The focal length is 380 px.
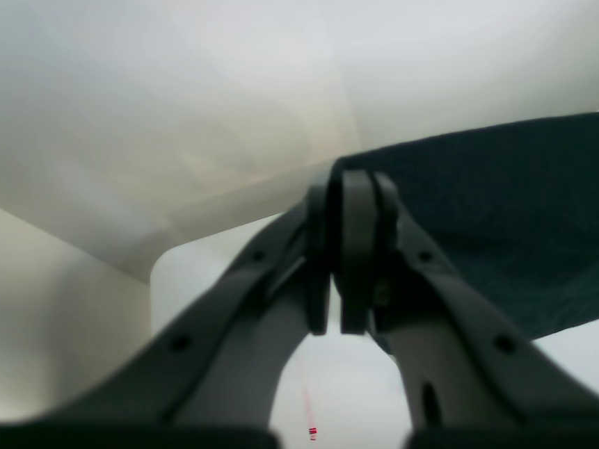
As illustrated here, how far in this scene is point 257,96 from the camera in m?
0.585

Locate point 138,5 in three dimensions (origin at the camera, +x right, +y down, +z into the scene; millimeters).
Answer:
(-186, -256, 464)

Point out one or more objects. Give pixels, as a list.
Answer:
- black t-shirt [563,201]

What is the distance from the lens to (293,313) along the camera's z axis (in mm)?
94

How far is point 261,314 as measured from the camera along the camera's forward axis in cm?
8.0

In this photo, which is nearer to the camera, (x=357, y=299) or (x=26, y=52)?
(x=357, y=299)

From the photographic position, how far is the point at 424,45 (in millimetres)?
542

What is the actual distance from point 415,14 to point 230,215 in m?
0.512

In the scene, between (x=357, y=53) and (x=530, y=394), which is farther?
(x=357, y=53)

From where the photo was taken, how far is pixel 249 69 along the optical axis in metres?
0.546

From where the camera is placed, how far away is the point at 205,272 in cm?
66.8

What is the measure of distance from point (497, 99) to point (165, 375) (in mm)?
738

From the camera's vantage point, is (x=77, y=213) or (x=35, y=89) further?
(x=77, y=213)

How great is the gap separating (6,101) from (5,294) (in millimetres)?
287

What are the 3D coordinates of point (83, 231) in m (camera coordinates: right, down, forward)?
(-0.405, 0.014, 0.777)

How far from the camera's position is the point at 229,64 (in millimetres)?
538

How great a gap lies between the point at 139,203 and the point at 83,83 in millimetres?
255

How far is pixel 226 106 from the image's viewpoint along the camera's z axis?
0.593 m
